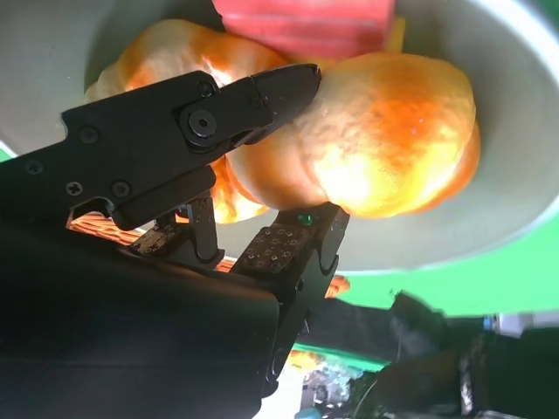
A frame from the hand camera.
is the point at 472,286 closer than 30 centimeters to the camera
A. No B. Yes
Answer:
A
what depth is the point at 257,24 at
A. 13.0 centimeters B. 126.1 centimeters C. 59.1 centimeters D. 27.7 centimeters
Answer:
A
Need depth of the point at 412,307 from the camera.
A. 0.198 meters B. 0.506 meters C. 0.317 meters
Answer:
A
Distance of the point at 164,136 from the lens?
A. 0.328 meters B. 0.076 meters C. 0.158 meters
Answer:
B
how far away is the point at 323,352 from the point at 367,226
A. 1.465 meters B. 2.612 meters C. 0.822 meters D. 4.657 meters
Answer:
C
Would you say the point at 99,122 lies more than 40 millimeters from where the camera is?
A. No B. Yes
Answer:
B
